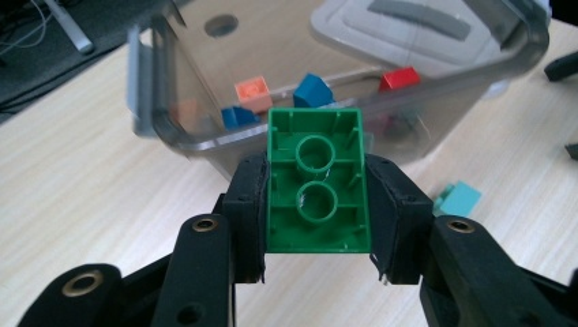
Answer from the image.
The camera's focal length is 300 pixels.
the point at (x=552, y=251) z-depth: 9.1 inches
depth reading for the point at (x=370, y=115): 6.3 inches
which nearer the point at (x=521, y=168) or the point at (x=461, y=57): the point at (x=521, y=168)
larger camera distance the point at (x=179, y=21) or the point at (x=40, y=233): the point at (x=40, y=233)
